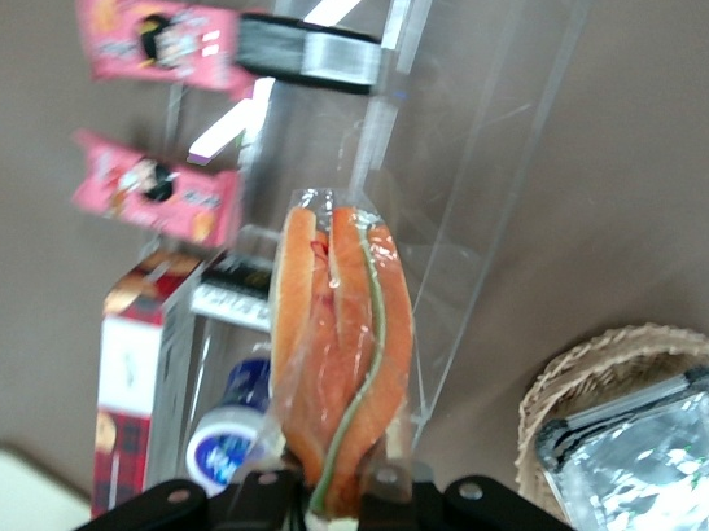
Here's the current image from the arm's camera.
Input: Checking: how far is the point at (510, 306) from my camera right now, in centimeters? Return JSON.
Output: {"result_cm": 43.2}
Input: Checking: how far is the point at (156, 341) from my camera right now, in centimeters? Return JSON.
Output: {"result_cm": 34.5}
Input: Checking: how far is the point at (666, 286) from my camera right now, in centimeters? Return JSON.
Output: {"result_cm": 41.2}
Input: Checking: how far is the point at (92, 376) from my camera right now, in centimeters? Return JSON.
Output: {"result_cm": 49.7}
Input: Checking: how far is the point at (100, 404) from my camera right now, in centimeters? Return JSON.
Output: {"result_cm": 36.7}
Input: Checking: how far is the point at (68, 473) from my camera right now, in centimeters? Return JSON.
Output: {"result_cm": 54.5}
